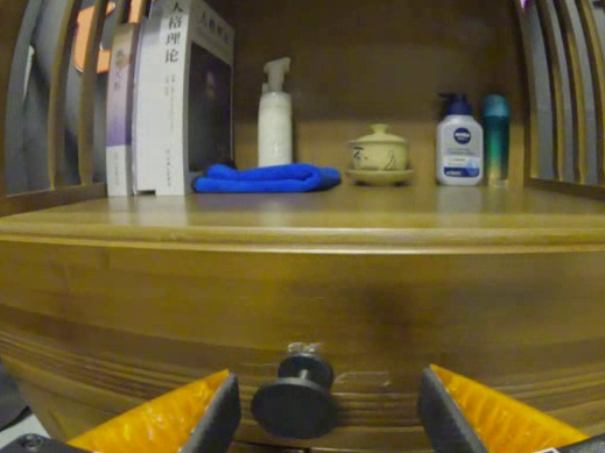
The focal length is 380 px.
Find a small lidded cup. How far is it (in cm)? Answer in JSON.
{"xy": [379, 153], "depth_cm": 43.1}
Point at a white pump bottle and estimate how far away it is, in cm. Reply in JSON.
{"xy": [274, 115], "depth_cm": 46.6}
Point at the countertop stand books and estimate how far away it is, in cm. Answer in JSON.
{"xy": [174, 94], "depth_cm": 34.6}
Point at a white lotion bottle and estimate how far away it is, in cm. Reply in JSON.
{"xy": [459, 141], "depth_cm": 46.0}
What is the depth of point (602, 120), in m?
0.275
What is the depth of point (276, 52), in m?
0.490
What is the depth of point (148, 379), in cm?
18.6
